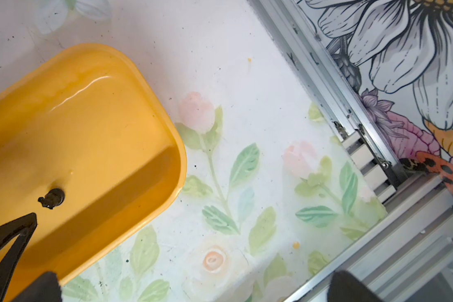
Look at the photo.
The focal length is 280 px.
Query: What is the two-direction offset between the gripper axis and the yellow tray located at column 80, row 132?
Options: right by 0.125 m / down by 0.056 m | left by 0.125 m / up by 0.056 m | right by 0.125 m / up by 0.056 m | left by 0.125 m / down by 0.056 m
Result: left by 0.125 m / down by 0.056 m
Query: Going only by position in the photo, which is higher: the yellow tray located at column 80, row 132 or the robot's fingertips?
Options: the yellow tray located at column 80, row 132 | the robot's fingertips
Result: the yellow tray located at column 80, row 132
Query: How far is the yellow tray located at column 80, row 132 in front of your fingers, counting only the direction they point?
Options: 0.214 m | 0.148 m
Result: 0.214 m
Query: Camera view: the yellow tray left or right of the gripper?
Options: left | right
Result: left
